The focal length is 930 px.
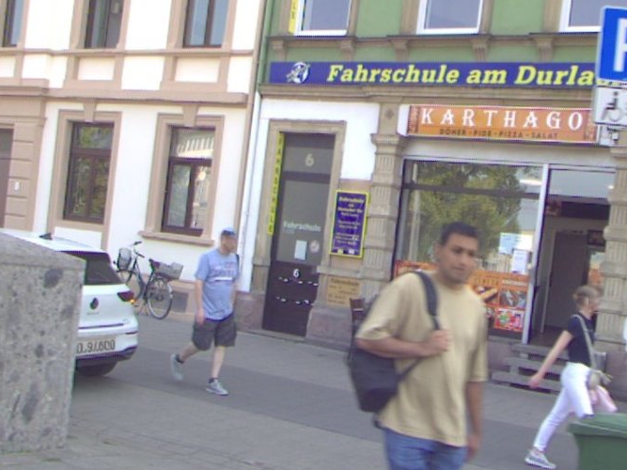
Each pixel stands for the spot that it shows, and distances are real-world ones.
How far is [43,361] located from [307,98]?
32.4 ft

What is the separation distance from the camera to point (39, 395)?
632 centimetres

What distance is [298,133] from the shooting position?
1580cm

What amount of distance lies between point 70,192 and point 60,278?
12.9 meters

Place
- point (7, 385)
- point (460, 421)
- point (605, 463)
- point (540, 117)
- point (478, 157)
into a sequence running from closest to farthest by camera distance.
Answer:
point (460, 421) < point (605, 463) < point (7, 385) < point (540, 117) < point (478, 157)

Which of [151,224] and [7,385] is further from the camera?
[151,224]

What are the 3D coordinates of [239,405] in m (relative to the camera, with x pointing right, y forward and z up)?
(-0.74, 9.33, -1.66)

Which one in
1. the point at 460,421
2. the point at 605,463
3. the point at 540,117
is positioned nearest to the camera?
the point at 460,421

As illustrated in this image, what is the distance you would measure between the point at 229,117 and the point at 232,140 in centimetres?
42

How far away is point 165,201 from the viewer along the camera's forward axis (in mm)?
17389

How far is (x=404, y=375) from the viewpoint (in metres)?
3.88

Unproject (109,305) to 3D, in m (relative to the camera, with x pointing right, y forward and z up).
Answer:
(-2.03, 9.37, -0.68)

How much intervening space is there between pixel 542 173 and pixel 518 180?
1.84 m

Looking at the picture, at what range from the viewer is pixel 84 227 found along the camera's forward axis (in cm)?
1829

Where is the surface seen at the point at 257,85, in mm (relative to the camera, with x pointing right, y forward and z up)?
(-938, 16114, 2460)

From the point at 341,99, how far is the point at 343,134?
1.84 feet

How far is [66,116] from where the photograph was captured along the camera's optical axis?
18.7 metres

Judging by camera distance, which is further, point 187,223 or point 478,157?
point 187,223

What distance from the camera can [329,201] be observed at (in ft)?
50.2

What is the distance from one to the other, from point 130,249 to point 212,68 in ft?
11.8

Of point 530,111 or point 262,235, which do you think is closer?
point 530,111

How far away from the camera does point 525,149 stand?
1375 centimetres

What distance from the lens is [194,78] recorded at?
56.2ft
